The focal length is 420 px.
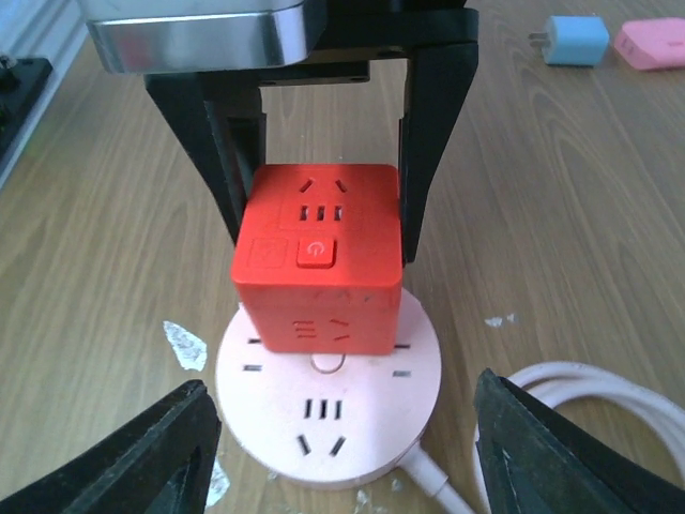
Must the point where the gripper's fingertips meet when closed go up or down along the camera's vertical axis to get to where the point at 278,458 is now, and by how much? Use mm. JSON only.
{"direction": "down", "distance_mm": 46}

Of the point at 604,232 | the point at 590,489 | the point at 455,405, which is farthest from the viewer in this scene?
the point at 604,232

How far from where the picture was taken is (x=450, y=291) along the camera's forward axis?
0.239 m

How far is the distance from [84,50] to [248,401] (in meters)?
0.403

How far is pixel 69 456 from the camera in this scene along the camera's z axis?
193mm

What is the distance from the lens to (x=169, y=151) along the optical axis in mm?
313

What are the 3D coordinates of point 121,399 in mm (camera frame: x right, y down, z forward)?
(-112, 71, 208)

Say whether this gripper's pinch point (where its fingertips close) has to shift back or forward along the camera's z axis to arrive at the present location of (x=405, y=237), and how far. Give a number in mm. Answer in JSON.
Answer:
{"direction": "forward", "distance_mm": 61}

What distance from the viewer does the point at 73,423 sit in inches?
7.94

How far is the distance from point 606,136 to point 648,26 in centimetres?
14.6

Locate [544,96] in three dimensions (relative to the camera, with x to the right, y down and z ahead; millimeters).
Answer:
(165, -133, 341)

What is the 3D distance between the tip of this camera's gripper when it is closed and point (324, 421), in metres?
0.083

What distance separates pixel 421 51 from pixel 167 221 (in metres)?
0.209

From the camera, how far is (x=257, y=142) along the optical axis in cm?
17.8

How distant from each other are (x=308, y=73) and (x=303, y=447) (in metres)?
0.150

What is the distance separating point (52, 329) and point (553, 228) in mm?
302

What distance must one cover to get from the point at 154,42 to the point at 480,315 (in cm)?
20.1

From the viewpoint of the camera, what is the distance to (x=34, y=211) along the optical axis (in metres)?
0.282

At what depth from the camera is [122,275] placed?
0.250 meters

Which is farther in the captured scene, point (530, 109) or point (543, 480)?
point (530, 109)

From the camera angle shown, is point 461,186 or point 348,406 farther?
point 461,186

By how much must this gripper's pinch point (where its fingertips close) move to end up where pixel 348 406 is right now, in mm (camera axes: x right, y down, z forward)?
(1, 28, 78)

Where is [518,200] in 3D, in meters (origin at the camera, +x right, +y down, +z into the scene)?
(0.116, -0.038, 0.277)

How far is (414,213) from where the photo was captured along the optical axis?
15.2 cm

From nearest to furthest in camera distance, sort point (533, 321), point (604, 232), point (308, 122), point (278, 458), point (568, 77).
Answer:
1. point (278, 458)
2. point (533, 321)
3. point (604, 232)
4. point (308, 122)
5. point (568, 77)

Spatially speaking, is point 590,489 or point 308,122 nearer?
point 590,489

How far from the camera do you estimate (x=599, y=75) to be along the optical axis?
0.357 m
